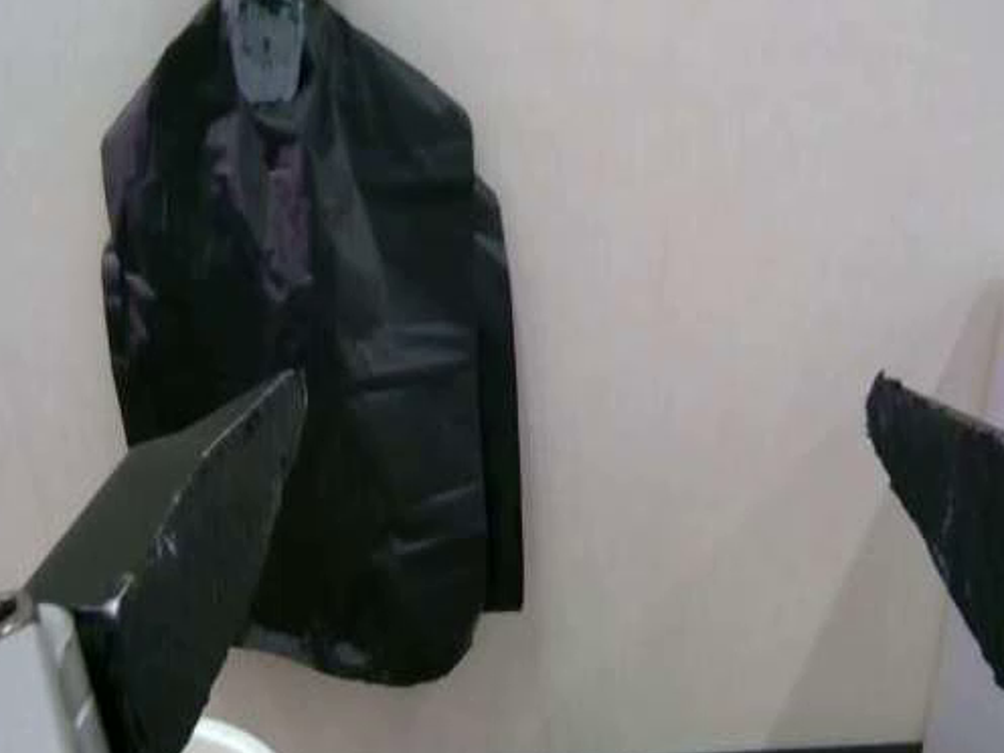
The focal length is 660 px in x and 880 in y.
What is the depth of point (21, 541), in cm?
56.8
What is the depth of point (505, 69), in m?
0.464
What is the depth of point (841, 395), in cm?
52.5
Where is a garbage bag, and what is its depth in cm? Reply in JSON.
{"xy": [312, 229], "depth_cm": 42.5}
